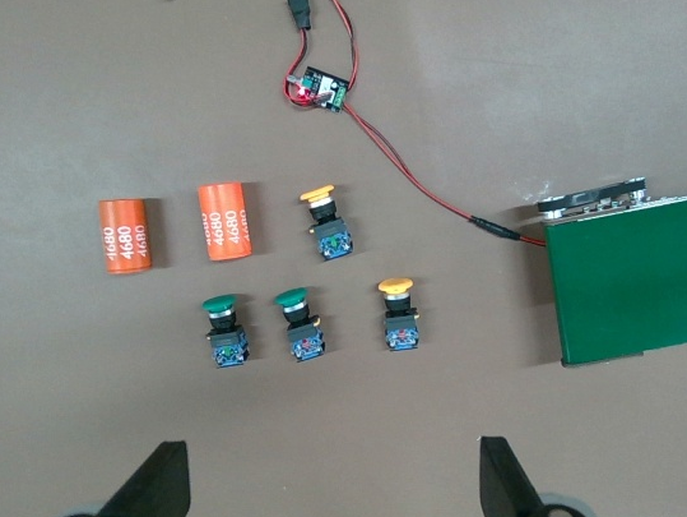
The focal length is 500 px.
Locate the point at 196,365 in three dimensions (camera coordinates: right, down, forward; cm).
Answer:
(-17.6, 12.9, 60.3)

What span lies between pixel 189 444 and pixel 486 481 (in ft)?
1.829

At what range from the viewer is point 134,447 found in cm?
62.2

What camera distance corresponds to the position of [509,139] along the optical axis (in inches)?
21.38

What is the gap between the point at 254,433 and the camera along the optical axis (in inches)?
24.03

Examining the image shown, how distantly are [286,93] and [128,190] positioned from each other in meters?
0.214

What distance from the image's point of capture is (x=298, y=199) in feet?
1.866

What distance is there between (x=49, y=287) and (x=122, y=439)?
20.5 cm

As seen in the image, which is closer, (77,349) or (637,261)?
(637,261)

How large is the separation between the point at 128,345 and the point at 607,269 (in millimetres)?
548

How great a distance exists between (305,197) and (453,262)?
0.184 metres

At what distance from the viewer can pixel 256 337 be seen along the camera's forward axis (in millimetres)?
595

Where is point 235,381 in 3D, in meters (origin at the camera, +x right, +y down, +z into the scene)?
(-0.131, 0.148, 0.603)

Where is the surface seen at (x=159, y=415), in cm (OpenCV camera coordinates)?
(-22.5, 19.3, 61.4)

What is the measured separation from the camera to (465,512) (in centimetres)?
60.8

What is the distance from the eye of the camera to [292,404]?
603 mm

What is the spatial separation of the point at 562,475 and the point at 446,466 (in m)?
0.145

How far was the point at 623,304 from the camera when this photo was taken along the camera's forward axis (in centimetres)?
48.9

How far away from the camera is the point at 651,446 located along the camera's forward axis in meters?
0.582

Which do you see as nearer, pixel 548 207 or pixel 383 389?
pixel 548 207

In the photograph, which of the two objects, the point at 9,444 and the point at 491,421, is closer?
the point at 491,421

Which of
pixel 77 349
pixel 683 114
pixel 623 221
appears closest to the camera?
pixel 623 221

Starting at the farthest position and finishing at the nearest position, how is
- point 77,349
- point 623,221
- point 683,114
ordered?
1. point 77,349
2. point 683,114
3. point 623,221
